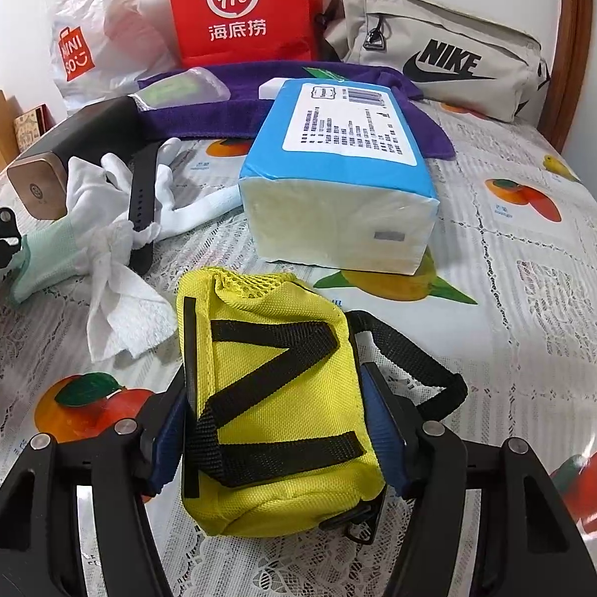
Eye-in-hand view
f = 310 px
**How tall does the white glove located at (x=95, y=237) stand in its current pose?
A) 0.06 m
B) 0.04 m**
B) 0.04 m

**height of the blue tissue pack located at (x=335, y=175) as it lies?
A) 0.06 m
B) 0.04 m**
A) 0.06 m

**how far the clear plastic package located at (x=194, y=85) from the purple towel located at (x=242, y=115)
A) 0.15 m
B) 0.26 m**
A) 0.15 m

